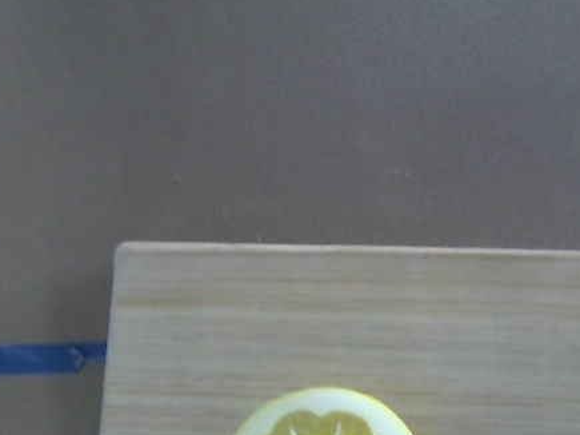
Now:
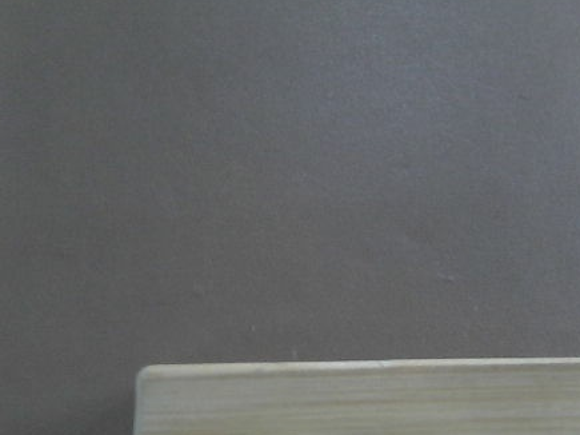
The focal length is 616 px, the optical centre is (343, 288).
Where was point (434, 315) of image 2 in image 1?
[388, 208]
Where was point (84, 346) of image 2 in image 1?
[81, 224]
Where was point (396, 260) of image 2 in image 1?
[357, 156]
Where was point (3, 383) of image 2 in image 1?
[15, 253]
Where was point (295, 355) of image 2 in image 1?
[259, 240]
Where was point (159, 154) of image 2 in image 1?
[148, 52]
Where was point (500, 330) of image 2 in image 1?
[449, 224]
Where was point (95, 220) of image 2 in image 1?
[91, 113]
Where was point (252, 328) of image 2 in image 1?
[223, 214]
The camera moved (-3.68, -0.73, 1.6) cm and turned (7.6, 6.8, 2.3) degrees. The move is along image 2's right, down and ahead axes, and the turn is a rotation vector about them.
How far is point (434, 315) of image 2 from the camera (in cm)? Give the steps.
Match in image 1: (388, 208)
Lens distortion: small
Corrected for the turn = (388, 208) rotated by (-7.6, -6.8, -2.3) degrees = (313, 290)
Disparity in x = 313 - 434 = -121 px
Pixels from centre = 313 - 343 = -30 px
Depth = (focal length * move right - pixels from centre * move ahead) / disparity = (616 * (-3.68) - (-30) * 1.6) / (-121) = (-2266.88 - (-48)) / (-121) = -2218.88 / (-121) = 18.3 cm
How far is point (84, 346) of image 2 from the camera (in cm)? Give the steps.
Match in image 1: (81, 224)
Lens distortion: small
Corrected for the turn = (81, 224) rotated by (-7.6, -6.8, -2.3) degrees = (-10, 317)
Disparity in x = -10 - 84 = -94 px
Pixels from centre = -10 - 343 = -353 px
Depth = (focal length * move right - pixels from centre * move ahead) / disparity = (616 * (-3.68) - (-353) * 1.6) / (-94) = (-2266.88 - (-564.8)) / (-94) = -1702.08 / (-94) = 18.1 cm
